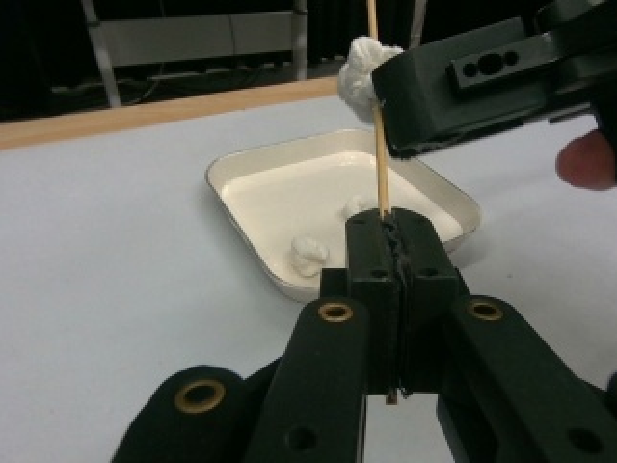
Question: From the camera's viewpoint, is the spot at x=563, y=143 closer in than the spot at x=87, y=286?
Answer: No

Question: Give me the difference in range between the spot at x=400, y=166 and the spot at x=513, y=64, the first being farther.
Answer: ~225mm

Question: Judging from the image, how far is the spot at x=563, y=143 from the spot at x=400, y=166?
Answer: ~189mm

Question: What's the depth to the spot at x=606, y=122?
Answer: ~108mm

